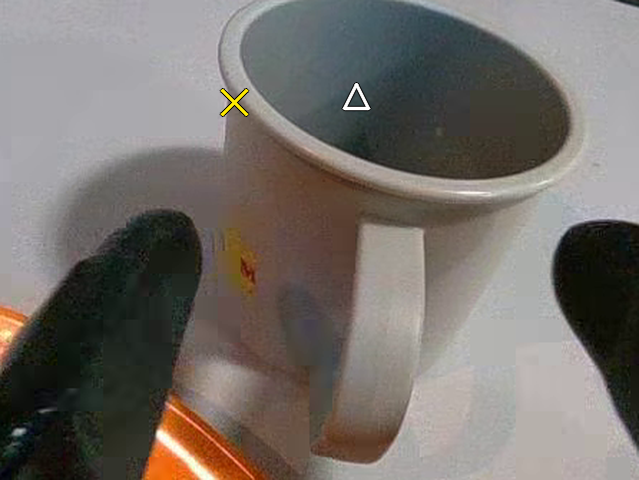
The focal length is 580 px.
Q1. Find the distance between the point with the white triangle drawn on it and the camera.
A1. 7 in or so.

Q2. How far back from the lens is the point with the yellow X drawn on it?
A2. It's about 5 in away.

